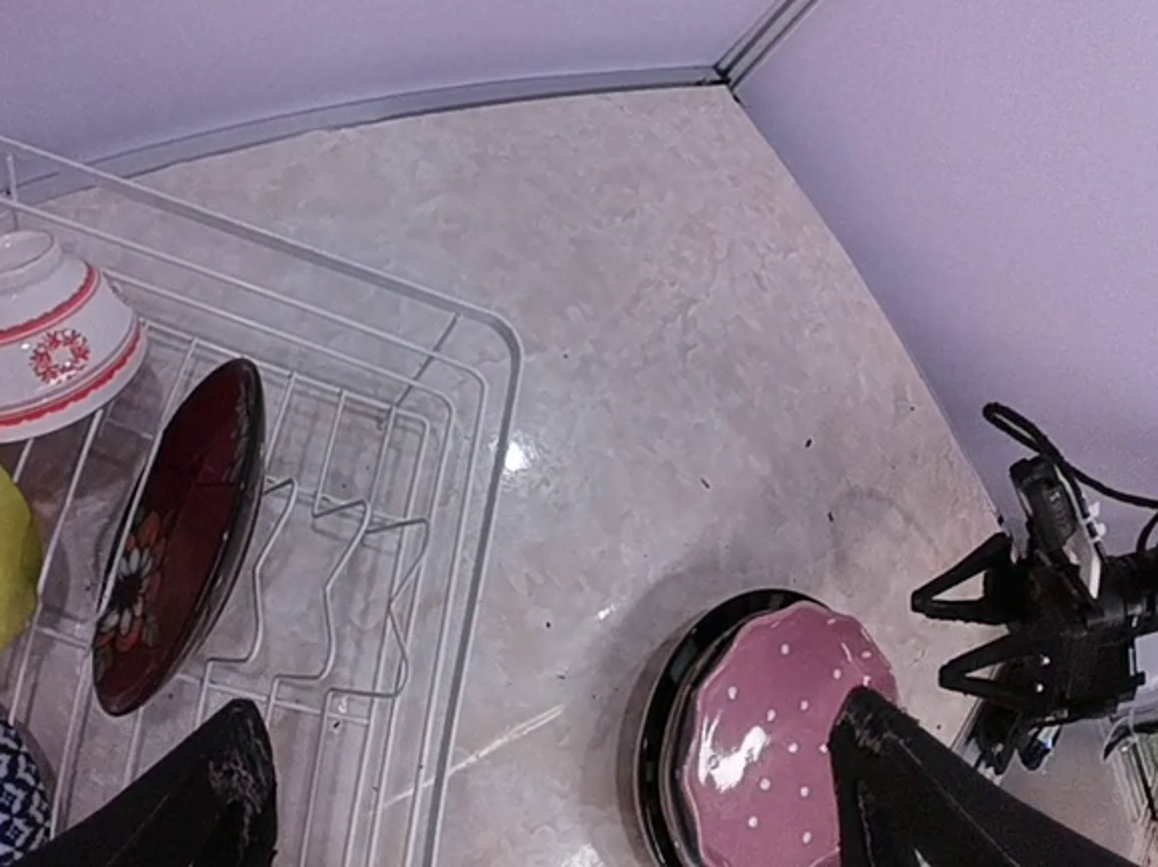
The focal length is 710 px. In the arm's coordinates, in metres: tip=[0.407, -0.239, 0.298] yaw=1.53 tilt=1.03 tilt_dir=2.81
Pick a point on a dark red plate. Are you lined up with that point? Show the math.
Dark red plate: at (189, 535)
Spot straight below the gripper: (304, 736)
Gap right in the image ≈ -0.064 m
Gap up in the image ≈ 0.069 m
Image right, in the arm's axes = (cos(yaw), sin(yaw)) = (cos(1.53), sin(1.53)) = (0.041, 0.999)
Image up, in the arm's axes = (-sin(yaw), cos(yaw)) = (-0.999, 0.041)
Move = gap right * image right + gap up * image up = -0.064 * (0.041, 0.999) + 0.069 * (-0.999, 0.041) = (-0.072, -0.061) m
Target = tip + move = (0.407, -0.239) + (-0.072, -0.061) = (0.335, -0.300) m
Length of the move = sqrt((-0.072)^2 + (-0.061)^2) = 0.094 m
Lined up (within 0.02 m)? 0.094 >= 0.02, so no
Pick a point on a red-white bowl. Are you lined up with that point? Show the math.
Red-white bowl: at (39, 341)
Spot straight below the gripper: (304, 736)
Gap right in the image ≈ -0.143 m
Gap up in the image ≈ 0.131 m
Image right, in the arm's axes = (cos(yaw), sin(yaw)) = (cos(1.53), sin(1.53)) = (0.041, 0.999)
Image up, in the arm's axes = (-sin(yaw), cos(yaw)) = (-0.999, 0.041)
Move = gap right * image right + gap up * image up = -0.143 * (0.041, 0.999) + 0.131 * (-0.999, 0.041) = (-0.137, -0.137) m
Target = tip + move = (0.407, -0.239) + (-0.137, -0.137) = (0.270, -0.376) m
Length of the move = sqrt((-0.137)^2 + (-0.137)^2) = 0.194 m
Lined up (within 0.02 m)? 0.194 >= 0.02, so no
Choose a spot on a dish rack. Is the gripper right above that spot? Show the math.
Dish rack: at (345, 627)
Spot straight below the gripper: (304, 736)
Gap right in the image ≈ 0.019 m
Gap up in the image ≈ 0.060 m
Image right, in the arm's axes = (cos(yaw), sin(yaw)) = (cos(1.53), sin(1.53)) = (0.041, 0.999)
Image up, in the arm's axes = (-sin(yaw), cos(yaw)) = (-0.999, 0.041)
Move = gap right * image right + gap up * image up = 0.019 * (0.041, 0.999) + 0.060 * (-0.999, 0.041) = (-0.059, 0.021) m
Target = tip + move = (0.407, -0.239) + (-0.059, 0.021) = (0.348, -0.218) m
Length of the move = sqrt((-0.059)^2 + 0.021^2) = 0.063 m
Lined up (within 0.02 m)? 0.063 >= 0.02, so no
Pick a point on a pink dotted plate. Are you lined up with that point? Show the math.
Pink dotted plate: at (754, 777)
Spot straight below the gripper: (304, 736)
Gap right in the image ≈ 0.251 m
Gap up in the image ≈ -0.028 m
Image right, in the arm's axes = (cos(yaw), sin(yaw)) = (cos(1.53), sin(1.53)) = (0.041, 0.999)
Image up, in the arm's axes = (-sin(yaw), cos(yaw)) = (-0.999, 0.041)
Move = gap right * image right + gap up * image up = 0.251 * (0.041, 0.999) + (-0.028) * (-0.999, 0.041) = (0.038, 0.250) m
Target = tip + move = (0.407, -0.239) + (0.038, 0.250) = (0.445, 0.011) m
Length of the move = sqrt(0.038^2 + 0.250^2) = 0.253 m
Lined up (within 0.02 m)? 0.253 >= 0.02, so no
